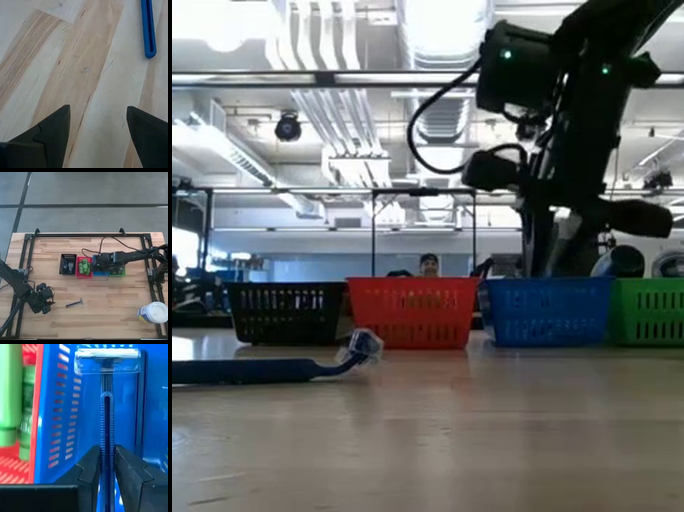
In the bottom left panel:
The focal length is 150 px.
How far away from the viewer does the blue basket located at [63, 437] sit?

0.15 m

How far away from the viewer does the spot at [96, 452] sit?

0.09 m

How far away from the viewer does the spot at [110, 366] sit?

0.09 m

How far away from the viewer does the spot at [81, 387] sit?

0.16 m

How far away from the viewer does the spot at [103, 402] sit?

0.09 m

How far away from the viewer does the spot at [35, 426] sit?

0.12 m

